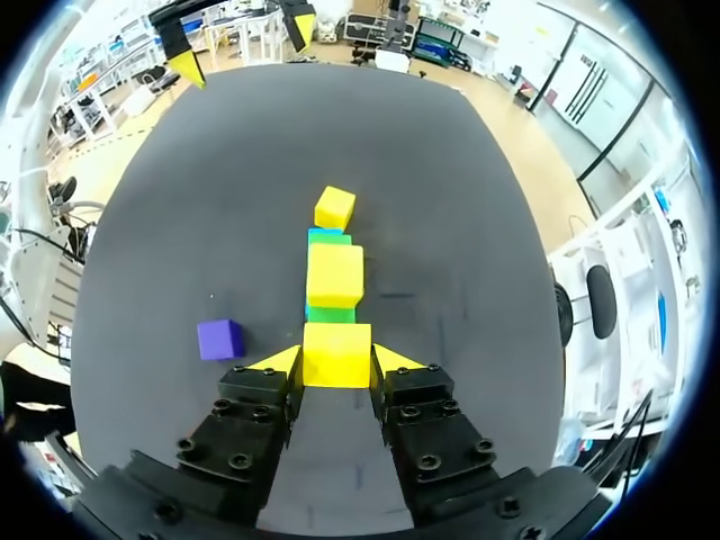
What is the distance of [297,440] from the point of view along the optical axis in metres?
0.16

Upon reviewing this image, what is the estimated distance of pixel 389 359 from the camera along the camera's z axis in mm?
87

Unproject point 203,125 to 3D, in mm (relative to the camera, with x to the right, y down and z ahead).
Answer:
(-234, -226, 292)

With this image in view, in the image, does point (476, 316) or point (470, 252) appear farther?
point (470, 252)

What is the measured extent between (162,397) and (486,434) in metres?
0.33

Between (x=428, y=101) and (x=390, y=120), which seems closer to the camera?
(x=390, y=120)

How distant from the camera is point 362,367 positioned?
3.87 inches

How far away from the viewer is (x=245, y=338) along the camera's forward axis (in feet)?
0.62

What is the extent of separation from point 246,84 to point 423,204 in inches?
16.50

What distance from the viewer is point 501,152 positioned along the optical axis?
34.8 cm

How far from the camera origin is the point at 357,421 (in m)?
0.17

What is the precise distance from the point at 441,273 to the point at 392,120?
26.0cm

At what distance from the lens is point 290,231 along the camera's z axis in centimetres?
23.3

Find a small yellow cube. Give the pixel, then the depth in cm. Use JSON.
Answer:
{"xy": [335, 352], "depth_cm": 10.0}

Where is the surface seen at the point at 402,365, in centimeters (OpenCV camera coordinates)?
(2.2, 3.9, 8.2)

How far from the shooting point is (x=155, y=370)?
6.30 inches

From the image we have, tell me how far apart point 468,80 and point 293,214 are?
375.7cm

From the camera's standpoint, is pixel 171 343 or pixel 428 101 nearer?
pixel 171 343
